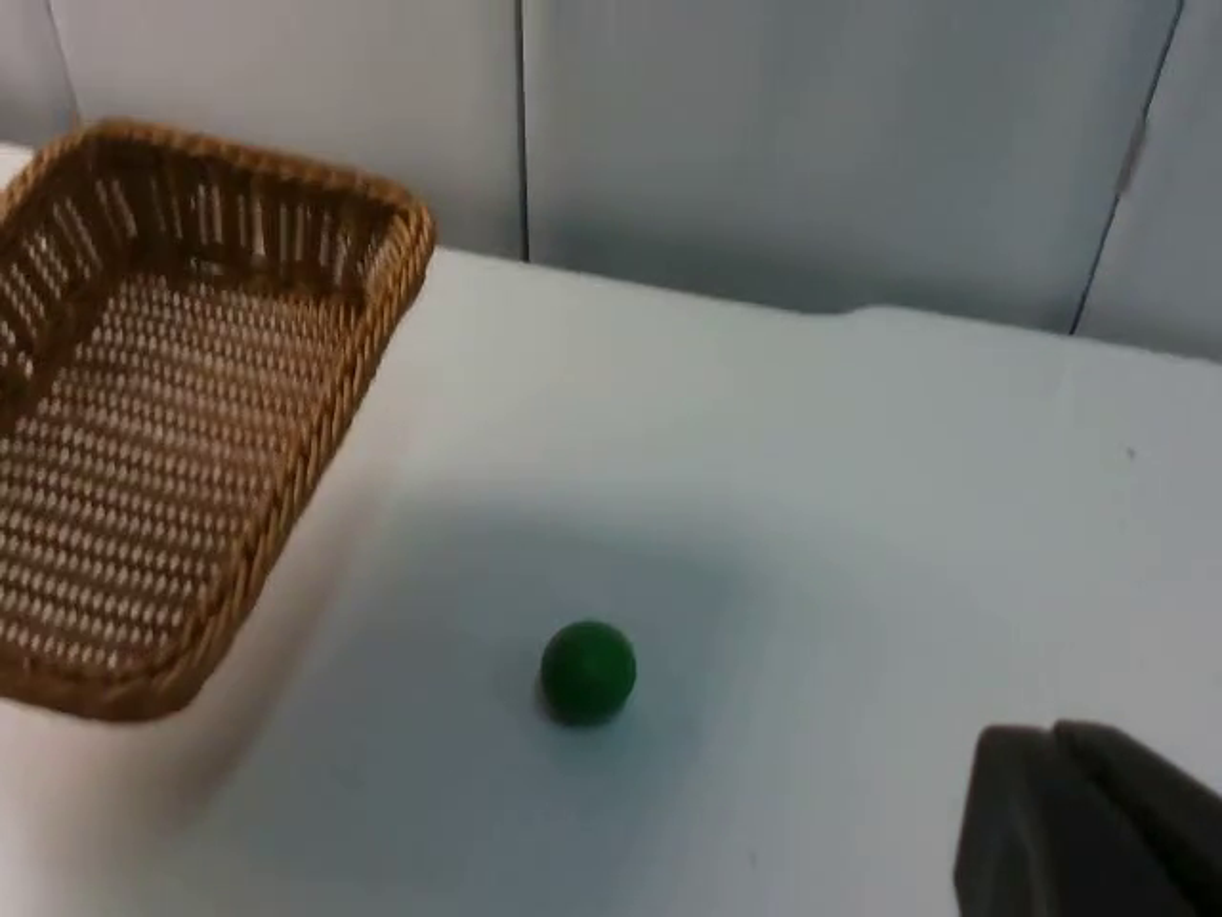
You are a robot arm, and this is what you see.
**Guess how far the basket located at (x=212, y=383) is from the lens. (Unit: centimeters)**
59.5 cm

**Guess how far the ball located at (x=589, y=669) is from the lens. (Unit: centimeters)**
52.1 cm

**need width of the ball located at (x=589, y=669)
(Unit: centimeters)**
4.4 cm

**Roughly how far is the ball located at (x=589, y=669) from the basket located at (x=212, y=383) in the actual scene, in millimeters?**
246 mm

